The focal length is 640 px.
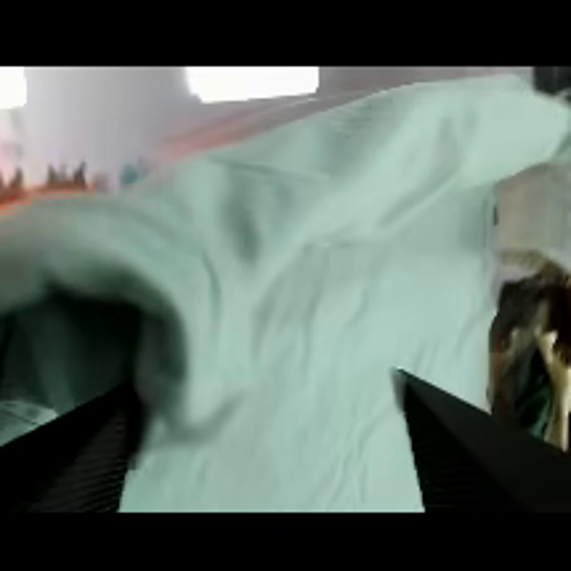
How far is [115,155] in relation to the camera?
0.28m

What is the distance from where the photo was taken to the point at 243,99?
347 mm

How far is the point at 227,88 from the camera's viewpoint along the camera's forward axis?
13.25 inches

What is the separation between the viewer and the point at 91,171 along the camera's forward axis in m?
0.27

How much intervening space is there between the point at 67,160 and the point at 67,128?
13mm

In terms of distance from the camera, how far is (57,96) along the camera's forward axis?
25.4 cm

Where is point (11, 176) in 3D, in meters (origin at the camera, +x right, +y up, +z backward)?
(-0.103, 0.041, -0.239)

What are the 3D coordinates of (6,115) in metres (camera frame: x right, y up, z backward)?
(-0.104, 0.064, -0.236)

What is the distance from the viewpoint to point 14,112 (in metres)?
0.24

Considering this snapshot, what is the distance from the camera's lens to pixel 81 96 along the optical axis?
10.35 inches

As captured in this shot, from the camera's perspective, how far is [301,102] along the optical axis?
391 millimetres

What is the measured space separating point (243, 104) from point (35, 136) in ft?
0.43

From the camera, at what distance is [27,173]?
245 millimetres

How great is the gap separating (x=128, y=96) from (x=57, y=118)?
40 millimetres

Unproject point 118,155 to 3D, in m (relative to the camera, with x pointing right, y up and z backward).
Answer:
(-0.074, 0.058, -0.281)
